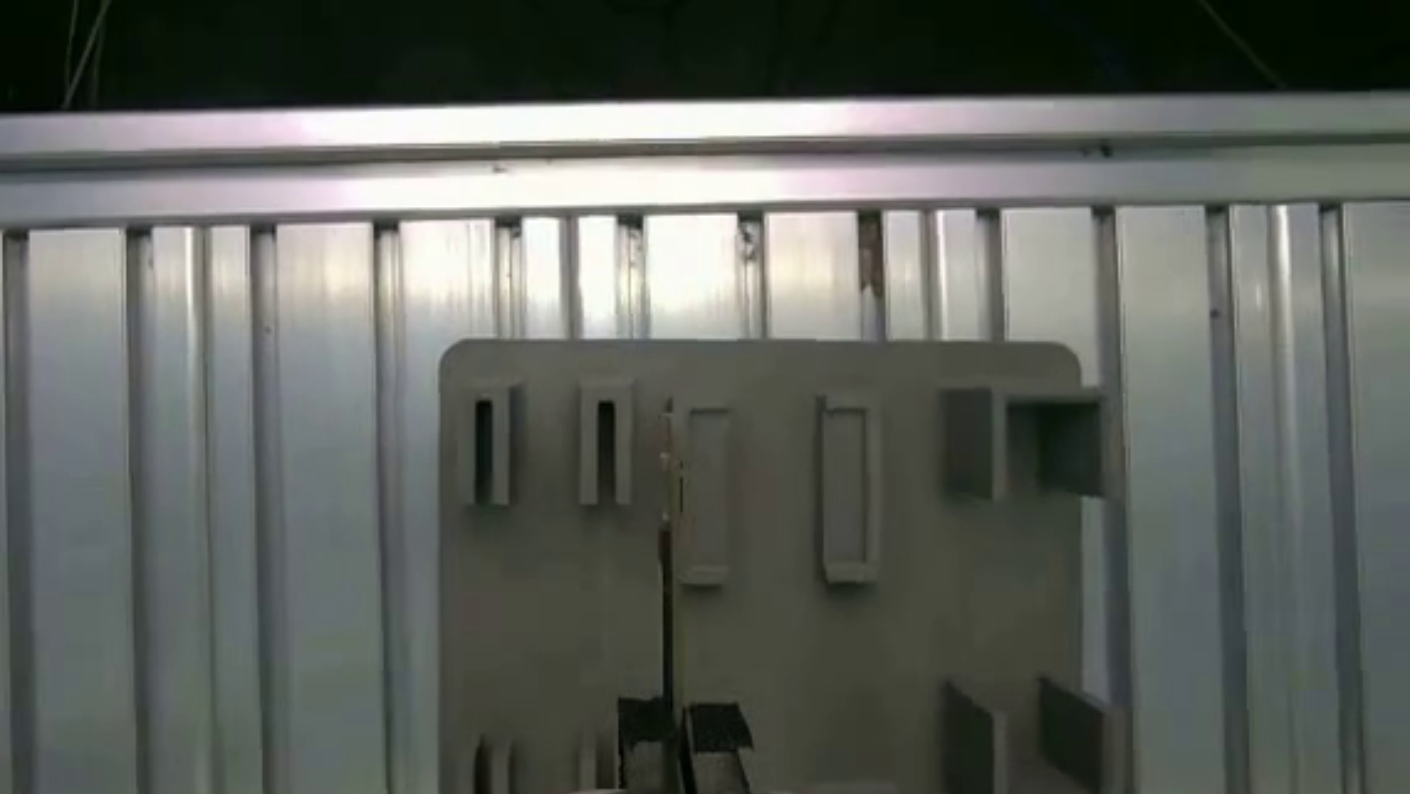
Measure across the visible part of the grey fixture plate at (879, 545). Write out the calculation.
Physical size: about 20.6 cm
Edges: (441, 584), (1079, 584)
Size in the image = 1079 - 441 = 638 px
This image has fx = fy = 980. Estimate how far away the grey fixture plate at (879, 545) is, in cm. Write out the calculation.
Distance from the camera = focal length * physical size / size in the image = 980 * 20.6 / 638 = 31.6 cm
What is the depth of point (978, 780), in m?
0.289
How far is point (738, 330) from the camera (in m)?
0.321
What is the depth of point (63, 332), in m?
0.314
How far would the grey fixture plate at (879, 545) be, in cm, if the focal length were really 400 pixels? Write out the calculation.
Distance from the camera = focal length * physical size / size in the image = 400 * 20.6 / 638 = 12.9 cm
